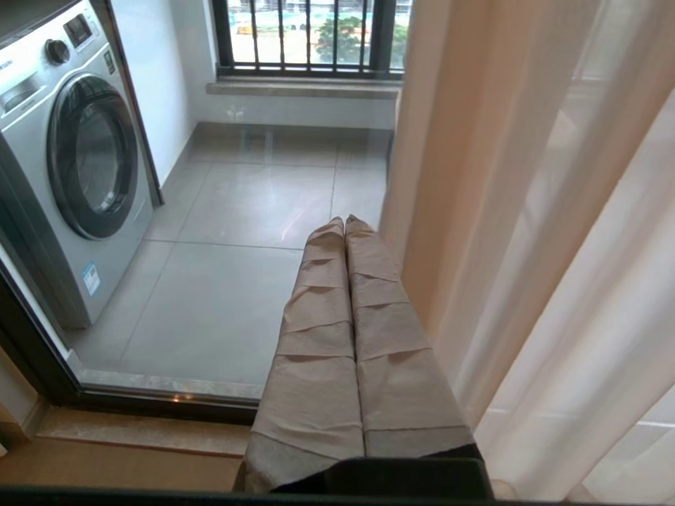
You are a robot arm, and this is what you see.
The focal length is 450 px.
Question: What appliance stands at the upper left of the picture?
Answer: A front-loading washing machine

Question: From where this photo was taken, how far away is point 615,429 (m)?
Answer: 0.751

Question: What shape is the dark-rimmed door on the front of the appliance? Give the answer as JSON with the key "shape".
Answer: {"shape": "round"}

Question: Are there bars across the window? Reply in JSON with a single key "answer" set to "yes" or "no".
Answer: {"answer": "yes"}

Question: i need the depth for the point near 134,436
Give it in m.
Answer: 1.109

